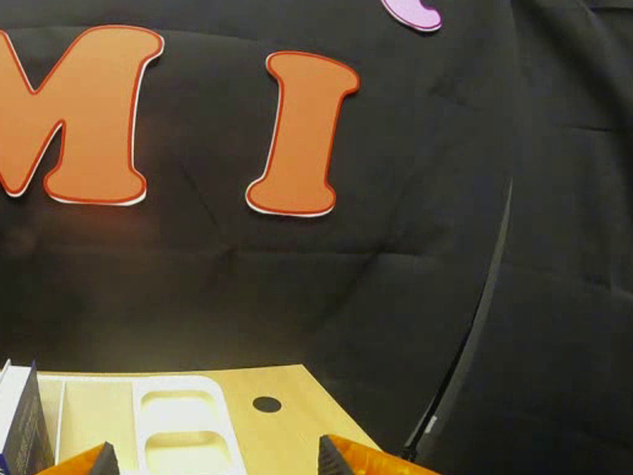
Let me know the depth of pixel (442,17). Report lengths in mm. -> about 682 millimetres
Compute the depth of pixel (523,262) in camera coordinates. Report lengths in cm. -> about 78.3 centimetres
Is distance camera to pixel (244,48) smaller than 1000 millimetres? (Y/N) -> Y
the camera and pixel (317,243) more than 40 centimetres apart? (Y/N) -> Y
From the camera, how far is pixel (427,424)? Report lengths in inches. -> about 36.3 inches
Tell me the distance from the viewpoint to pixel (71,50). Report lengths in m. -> about 0.399 metres
